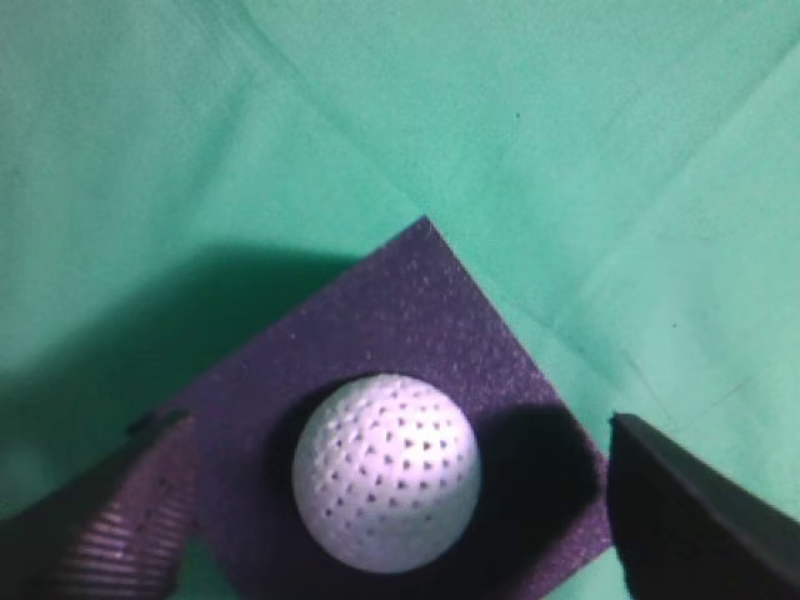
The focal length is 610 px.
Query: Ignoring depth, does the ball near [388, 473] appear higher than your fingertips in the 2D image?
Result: no
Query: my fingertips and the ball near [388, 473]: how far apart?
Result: 13mm
